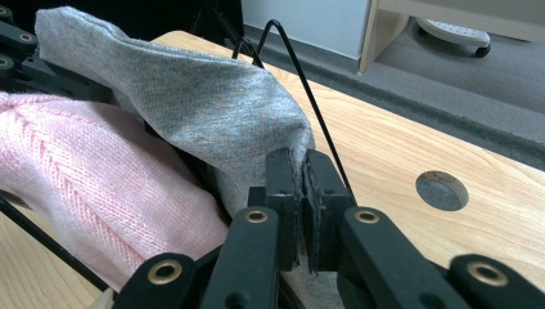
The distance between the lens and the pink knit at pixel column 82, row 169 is 9 centimeters.
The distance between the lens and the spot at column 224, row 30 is 144 centimeters.
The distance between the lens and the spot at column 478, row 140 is 108 centimeters.
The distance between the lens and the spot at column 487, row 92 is 126 centimeters.
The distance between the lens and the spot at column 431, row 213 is 27 centimeters.
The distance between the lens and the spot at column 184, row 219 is 11 centimeters.
